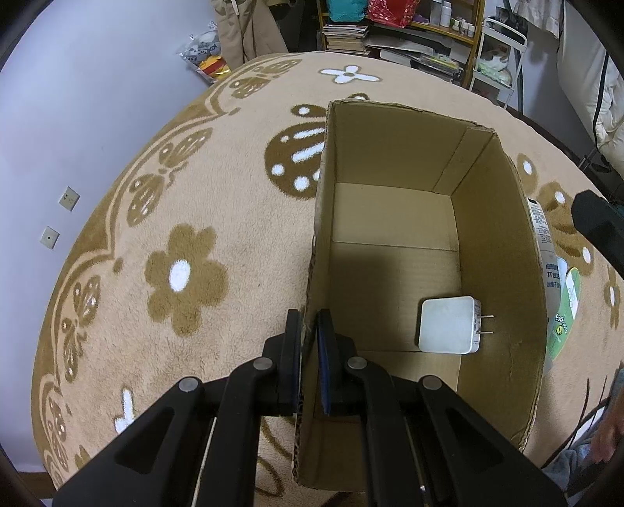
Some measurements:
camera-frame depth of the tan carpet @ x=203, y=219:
26 centimeters
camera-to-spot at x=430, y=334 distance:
17 centimeters
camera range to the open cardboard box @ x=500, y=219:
14 centimeters
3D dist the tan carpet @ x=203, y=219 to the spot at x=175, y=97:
111 centimeters
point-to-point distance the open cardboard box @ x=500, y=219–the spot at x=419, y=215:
9 centimeters
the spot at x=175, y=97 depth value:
87 centimeters
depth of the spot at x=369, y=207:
24 centimeters
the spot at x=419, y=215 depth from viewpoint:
23 centimeters
